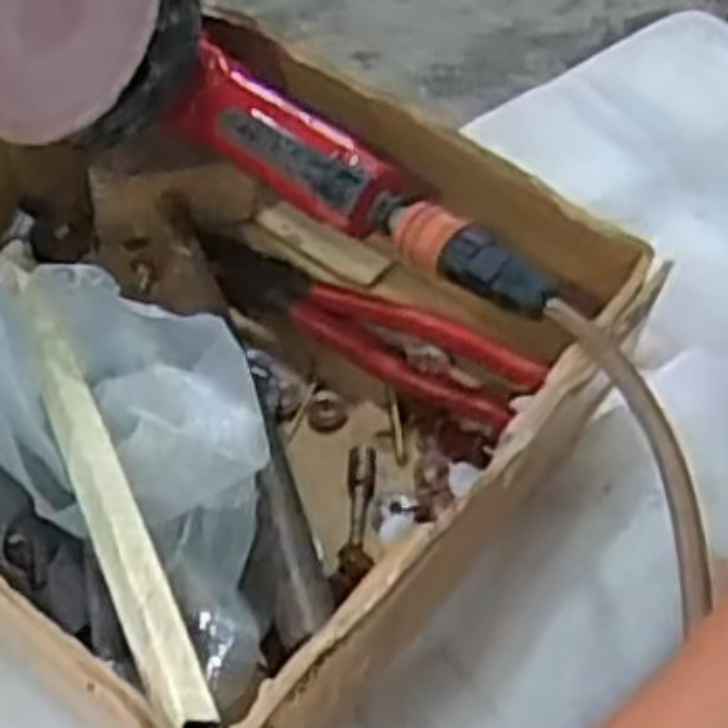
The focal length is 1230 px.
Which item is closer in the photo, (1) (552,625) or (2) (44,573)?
(2) (44,573)

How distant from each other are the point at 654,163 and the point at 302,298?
1.421 ft

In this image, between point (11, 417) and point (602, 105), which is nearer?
point (11, 417)

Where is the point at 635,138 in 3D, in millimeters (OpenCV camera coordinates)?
(212, -177, 961)

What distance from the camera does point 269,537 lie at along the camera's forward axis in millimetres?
506

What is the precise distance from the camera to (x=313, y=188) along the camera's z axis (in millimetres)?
547

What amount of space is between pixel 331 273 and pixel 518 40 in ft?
3.949

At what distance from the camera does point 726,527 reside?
23.54 inches

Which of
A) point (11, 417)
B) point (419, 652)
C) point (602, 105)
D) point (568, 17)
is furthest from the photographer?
point (568, 17)

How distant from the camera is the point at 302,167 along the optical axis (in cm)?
54.6

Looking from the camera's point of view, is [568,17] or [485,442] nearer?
[485,442]

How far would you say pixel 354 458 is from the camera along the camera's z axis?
0.580m

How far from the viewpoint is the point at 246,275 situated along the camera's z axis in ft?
2.073

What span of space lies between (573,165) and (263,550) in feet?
1.767

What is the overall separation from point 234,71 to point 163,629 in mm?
269

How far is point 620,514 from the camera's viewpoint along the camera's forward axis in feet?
1.914

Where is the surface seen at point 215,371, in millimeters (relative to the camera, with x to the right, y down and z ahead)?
(-59, 3, 484)

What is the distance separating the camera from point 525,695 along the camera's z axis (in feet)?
1.813

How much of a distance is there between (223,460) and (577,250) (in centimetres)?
18.3

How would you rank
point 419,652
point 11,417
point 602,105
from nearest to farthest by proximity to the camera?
1. point 11,417
2. point 419,652
3. point 602,105

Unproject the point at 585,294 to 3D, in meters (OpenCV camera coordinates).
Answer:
(0.097, -0.031, 0.543)

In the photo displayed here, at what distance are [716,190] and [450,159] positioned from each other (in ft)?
1.433

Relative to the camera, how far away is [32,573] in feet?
1.626
